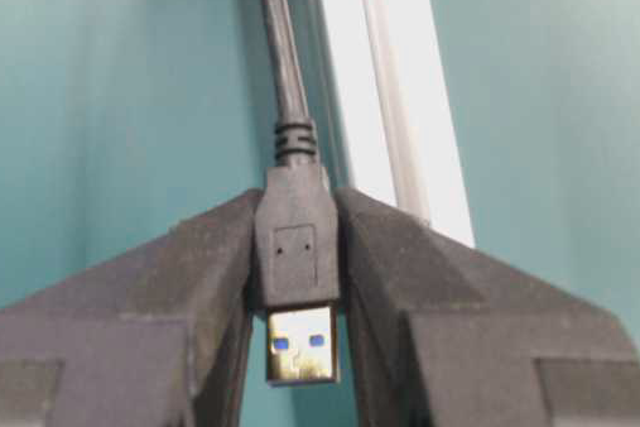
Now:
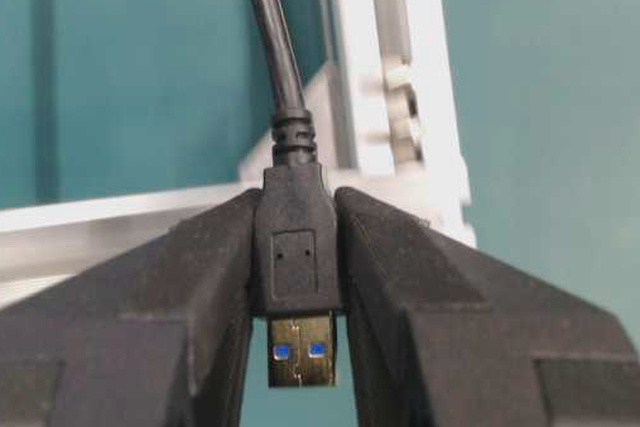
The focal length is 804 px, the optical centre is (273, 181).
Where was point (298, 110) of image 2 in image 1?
moved
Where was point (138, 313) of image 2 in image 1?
on the gripper
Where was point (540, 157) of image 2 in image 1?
out of view
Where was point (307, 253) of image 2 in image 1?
moved
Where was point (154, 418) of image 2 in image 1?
on the gripper
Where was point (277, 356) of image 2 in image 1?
moved
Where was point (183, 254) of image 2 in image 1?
on the gripper
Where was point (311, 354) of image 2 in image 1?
moved
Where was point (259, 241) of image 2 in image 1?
moved
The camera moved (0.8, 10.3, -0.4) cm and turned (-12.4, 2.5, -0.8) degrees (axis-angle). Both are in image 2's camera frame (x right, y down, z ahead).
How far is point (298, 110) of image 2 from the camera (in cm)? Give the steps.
Same point in image 1: it moved, so can't triangulate
Estimated depth ~ 13.5 cm
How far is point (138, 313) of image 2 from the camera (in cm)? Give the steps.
Same point in image 1: it moves with the camera, so can't triangulate
Estimated depth ~ 8.9 cm
